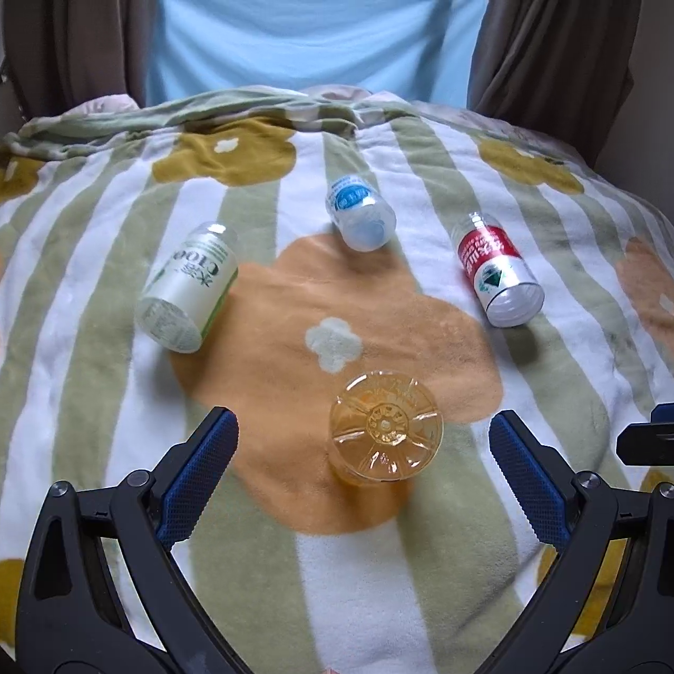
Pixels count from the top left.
the blue-labelled white bottle at pixel (365,220) width across ... 5 centimetres
Euclidean the flowered blanket at pixel (404,584)–the blue-labelled white bottle at pixel (365,220) ... 31 centimetres
farther object (the blue cloth | the blue-labelled white bottle at pixel (365,220)) ... the blue cloth
camera range to the flowered blanket ... 15 centimetres
